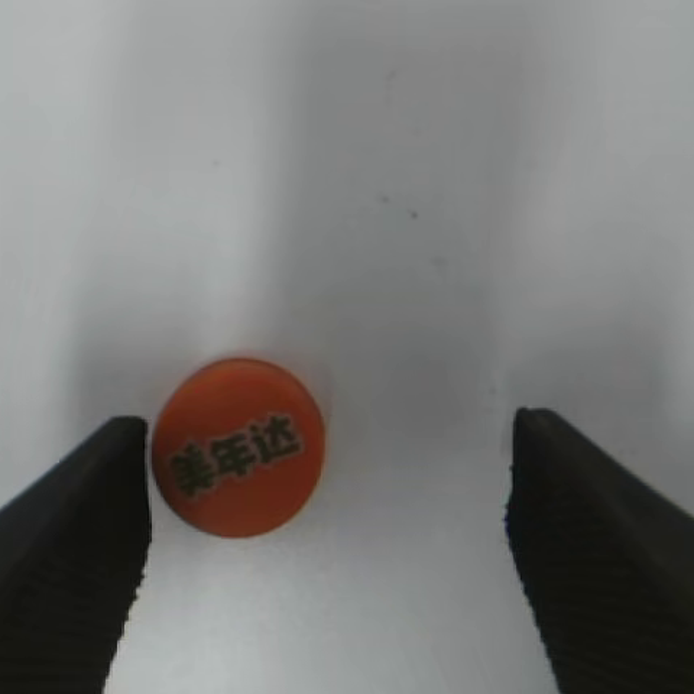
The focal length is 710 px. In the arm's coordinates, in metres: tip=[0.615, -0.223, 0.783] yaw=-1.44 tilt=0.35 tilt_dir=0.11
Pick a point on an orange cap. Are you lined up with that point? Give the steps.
Orange cap: at (239, 434)
Where the gripper would land: (332, 464)
Offset right in the picture ≈ -0.015 m
Offset up in the picture ≈ 0.008 m
Picture right, in the arm's axes = (cos(yaw), sin(yaw)) = (cos(-1.44), sin(-1.44)) = (0.130, -0.991)
Picture up, in the arm's axes = (-sin(yaw), cos(yaw)) = (0.991, 0.130)
Move = offset right × picture right + offset up × picture up = -0.015 × (0.130, -0.991) + 0.008 × (0.991, 0.130) = (0.006, 0.016) m
New position = tip + move = (0.615, -0.223) + (0.006, 0.016) = (0.621, -0.207) m
Distance to move = √(0.006² + 0.016²) = 0.017 m
Lined up (within 0.02 m)? 0.017 < 0.02, so yes
